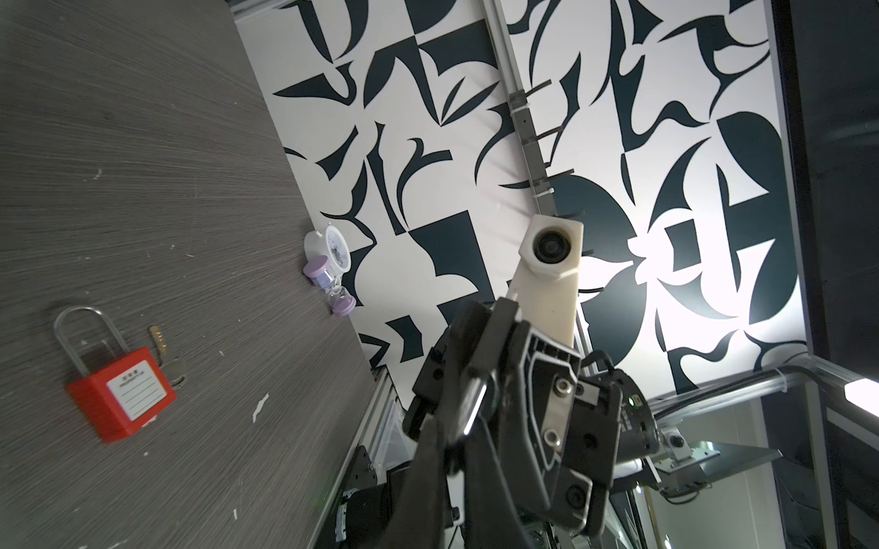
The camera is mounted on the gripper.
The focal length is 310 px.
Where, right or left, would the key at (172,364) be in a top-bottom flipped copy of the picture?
Left
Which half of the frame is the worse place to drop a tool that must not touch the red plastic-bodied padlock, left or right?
Left
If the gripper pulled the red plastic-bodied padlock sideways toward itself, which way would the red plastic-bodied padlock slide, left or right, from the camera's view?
Right
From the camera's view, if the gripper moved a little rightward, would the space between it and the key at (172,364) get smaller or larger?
Larger
